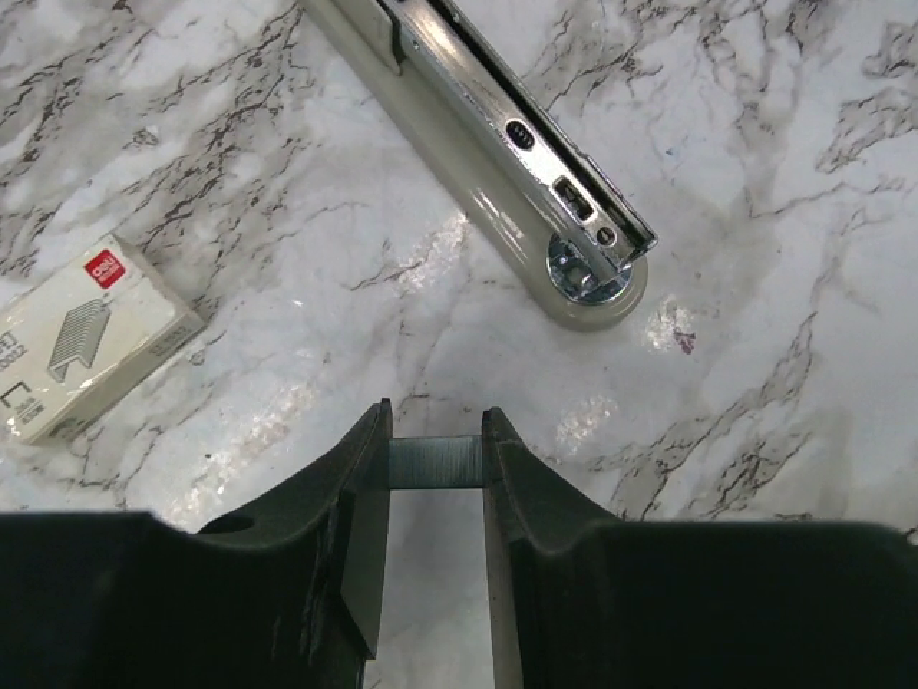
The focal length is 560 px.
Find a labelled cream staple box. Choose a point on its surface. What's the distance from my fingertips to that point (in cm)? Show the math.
Where the fingertips would meet: at (438, 422), depth ≈ 14.9 cm
Labelled cream staple box: at (83, 336), depth ≈ 15.1 cm
Forward = object depth - fingertip depth = 15.1 - 14.9 = 0.2 cm
Right of the fingertips ≈ -9.7 cm
Down from the fingertips ≈ -2.3 cm
Total distance = sqrt(forward^2 + right^2 + down^2) = sqrt(0.2^2 + (-9.7)^2 + (-2.3)^2) = 10.0 cm
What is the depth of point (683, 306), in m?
0.187
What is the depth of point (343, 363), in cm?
17.4
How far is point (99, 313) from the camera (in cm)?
15.2
